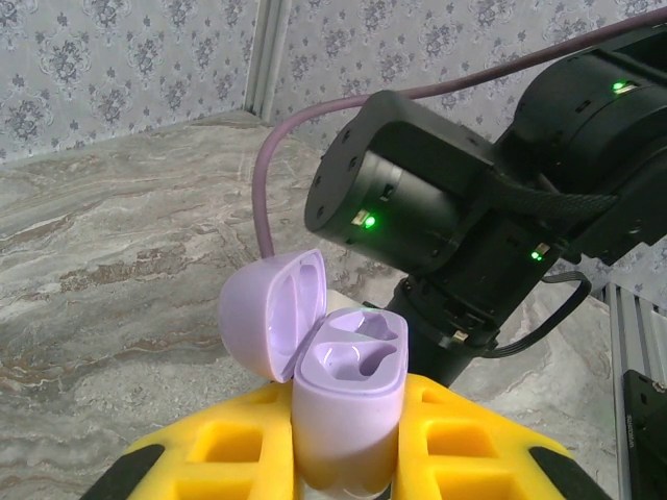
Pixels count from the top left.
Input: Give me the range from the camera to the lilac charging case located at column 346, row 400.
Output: ~6.4 centimeters
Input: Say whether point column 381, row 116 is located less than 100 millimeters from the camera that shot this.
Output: nope
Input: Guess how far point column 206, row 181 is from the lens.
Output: ~55.8 centimeters
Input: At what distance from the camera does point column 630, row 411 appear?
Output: ~43.6 centimeters
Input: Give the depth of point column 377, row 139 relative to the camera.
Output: ~16.0 centimeters
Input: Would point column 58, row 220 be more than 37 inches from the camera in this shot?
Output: nope
